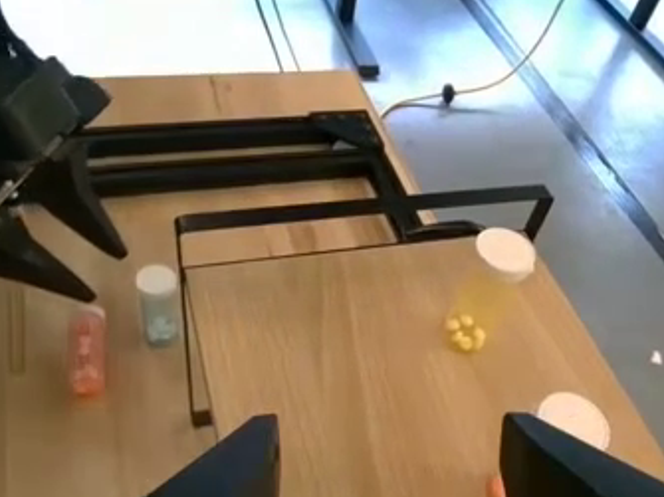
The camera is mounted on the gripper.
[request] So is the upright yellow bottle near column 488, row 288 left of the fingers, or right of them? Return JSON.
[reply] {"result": "right"}
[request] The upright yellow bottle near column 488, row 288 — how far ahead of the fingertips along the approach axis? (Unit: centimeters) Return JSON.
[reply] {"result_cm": 17.5}
